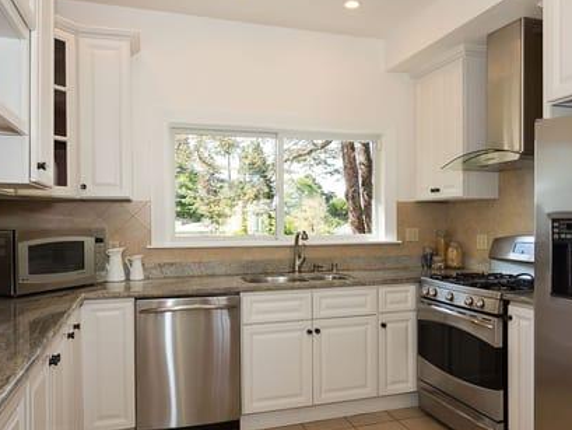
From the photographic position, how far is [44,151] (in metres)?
2.13

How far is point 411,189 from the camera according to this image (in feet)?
13.0

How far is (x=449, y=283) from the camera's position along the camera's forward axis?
2938mm

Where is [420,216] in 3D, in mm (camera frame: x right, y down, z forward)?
(1115, 12, 3997)

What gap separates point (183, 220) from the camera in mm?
3529

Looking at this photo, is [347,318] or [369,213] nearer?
[347,318]

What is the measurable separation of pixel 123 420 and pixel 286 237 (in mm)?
1668

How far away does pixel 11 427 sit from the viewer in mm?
1311

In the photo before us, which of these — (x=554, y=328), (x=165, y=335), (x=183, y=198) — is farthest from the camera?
(x=183, y=198)

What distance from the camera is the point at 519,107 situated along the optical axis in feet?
9.16

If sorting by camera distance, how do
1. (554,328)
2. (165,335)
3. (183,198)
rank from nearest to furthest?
(554,328)
(165,335)
(183,198)

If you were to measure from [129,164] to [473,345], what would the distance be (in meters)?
2.34

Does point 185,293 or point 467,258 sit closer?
point 185,293

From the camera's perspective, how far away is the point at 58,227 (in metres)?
2.91

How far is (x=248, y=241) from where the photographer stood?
360 cm

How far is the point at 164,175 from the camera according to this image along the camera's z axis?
340 centimetres

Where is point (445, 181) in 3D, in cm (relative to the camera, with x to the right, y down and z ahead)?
(117, -25, 353)

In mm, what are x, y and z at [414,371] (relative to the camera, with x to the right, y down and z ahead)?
(884, 1076, 3301)

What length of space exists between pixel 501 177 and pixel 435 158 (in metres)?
0.49

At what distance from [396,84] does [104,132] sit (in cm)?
230

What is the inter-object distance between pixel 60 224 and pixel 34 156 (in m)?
1.31

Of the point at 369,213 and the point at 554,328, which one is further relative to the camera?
the point at 369,213

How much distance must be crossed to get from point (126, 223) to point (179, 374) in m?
1.11
